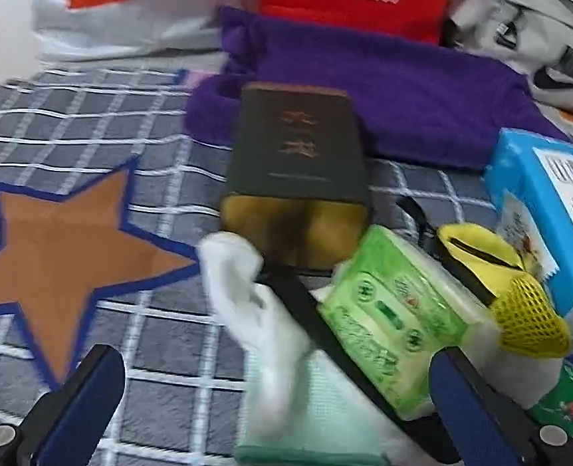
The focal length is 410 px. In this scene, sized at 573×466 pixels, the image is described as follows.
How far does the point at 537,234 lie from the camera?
0.215 m

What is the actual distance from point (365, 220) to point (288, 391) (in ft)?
0.315

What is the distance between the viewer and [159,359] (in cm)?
19.9

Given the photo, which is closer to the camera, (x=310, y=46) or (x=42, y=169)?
(x=42, y=169)

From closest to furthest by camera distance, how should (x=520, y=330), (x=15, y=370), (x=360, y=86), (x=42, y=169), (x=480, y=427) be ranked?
(x=480, y=427), (x=520, y=330), (x=15, y=370), (x=42, y=169), (x=360, y=86)

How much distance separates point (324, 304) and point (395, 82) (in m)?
0.316

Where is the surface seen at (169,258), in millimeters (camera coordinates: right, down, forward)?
(-72, 16, 245)

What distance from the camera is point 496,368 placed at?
17.0cm

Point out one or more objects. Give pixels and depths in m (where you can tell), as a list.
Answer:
- grey checked cloth (123, 415)
- yellow mesh pouch (516, 288)
- purple towel (389, 89): 0.410 m
- blue tissue box (569, 209): 0.229 m
- dark box (296, 162): 0.220 m
- brown star (64, 255): 0.236 m

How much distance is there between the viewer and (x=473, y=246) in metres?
0.234

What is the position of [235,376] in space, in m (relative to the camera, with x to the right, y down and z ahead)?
(-0.026, 0.073, 0.198)

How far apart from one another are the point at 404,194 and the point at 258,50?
0.246m

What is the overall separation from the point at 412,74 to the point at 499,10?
167mm

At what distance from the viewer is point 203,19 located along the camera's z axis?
40.3 cm

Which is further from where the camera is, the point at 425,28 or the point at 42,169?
the point at 425,28

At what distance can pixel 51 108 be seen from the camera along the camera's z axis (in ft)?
1.125

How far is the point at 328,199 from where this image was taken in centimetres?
20.4

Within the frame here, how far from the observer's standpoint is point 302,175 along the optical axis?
0.698ft
